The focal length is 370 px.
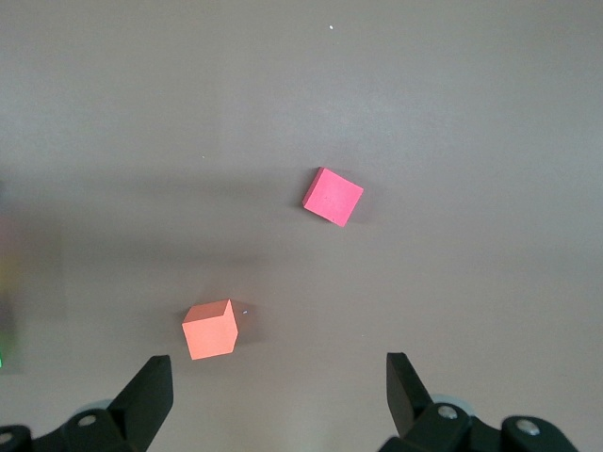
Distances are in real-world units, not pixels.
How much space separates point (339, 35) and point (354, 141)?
14.7 cm

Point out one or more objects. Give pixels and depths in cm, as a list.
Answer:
- red block (332, 197): 49.3 cm
- orange cube (209, 330): 52.1 cm

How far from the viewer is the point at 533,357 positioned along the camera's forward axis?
0.619 metres

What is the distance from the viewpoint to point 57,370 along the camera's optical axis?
587 millimetres

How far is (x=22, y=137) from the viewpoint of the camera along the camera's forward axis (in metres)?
0.513

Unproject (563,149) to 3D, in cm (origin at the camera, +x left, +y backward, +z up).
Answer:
(-39.6, -54.9, 11.9)

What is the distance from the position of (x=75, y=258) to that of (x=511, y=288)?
69.0 cm

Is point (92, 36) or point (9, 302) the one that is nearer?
point (92, 36)

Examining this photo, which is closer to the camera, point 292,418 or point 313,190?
point 313,190

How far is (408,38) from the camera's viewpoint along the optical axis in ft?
1.671

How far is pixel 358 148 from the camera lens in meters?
0.537

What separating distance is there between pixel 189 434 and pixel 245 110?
1.789 feet

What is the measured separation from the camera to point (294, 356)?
0.601 metres

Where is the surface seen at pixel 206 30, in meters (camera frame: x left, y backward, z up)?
(0.133, -0.497, 0.271)

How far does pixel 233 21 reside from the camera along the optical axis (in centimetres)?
49.6

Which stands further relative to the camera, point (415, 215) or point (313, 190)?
point (415, 215)

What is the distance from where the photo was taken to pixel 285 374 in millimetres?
607

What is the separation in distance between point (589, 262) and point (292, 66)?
22.19 inches
